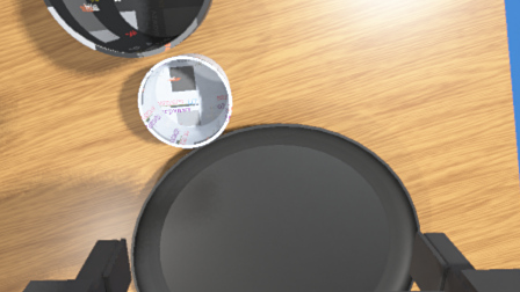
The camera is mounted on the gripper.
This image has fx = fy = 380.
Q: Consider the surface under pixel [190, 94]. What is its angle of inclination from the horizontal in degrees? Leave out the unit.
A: 0
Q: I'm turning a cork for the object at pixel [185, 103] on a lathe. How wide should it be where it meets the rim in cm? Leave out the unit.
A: 5.9
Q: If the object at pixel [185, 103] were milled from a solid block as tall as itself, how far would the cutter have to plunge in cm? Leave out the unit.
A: 4.5
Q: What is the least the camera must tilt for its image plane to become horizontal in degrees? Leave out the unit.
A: 18
